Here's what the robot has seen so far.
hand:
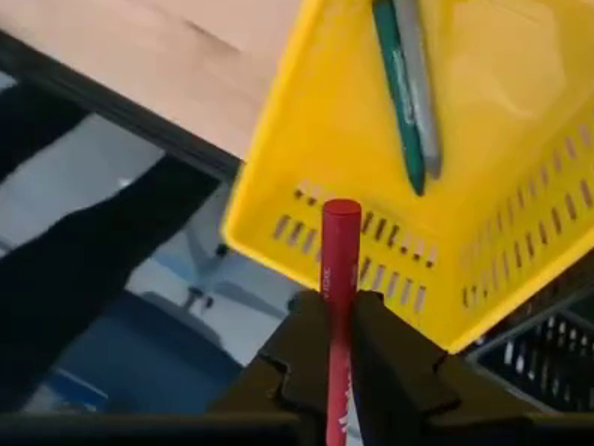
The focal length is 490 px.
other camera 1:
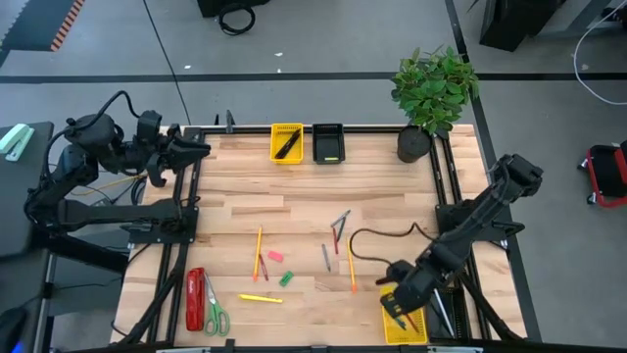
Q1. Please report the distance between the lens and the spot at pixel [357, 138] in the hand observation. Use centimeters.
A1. 22.1 centimeters

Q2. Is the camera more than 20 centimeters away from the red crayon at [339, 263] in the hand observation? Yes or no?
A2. No

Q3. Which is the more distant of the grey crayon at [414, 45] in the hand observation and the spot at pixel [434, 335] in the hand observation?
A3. The spot at pixel [434, 335] in the hand observation

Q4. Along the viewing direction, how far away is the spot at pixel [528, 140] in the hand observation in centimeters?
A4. 19.4 centimeters

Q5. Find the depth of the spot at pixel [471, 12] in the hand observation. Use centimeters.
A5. 17.3 centimeters

